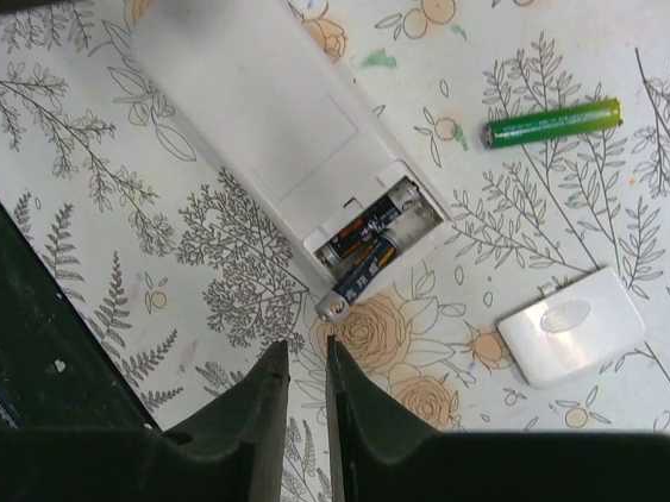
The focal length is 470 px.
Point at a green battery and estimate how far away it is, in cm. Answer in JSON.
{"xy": [552, 123], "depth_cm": 16.3}
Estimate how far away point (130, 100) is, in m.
0.19
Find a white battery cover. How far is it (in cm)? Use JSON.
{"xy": [570, 325], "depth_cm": 18.2}
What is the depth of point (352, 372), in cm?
11.3
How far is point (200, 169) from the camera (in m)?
0.19
